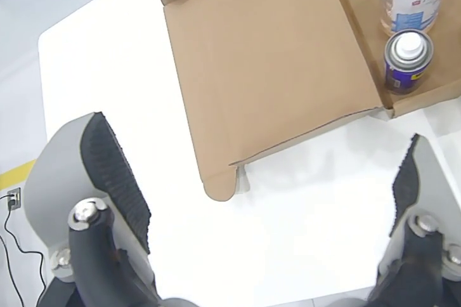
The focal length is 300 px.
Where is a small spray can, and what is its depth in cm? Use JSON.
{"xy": [408, 52], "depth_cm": 27.7}
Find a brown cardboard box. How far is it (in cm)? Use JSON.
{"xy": [278, 38], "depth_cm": 39.4}
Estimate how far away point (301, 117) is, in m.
0.37
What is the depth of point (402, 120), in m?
0.37
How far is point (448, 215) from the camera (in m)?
0.09
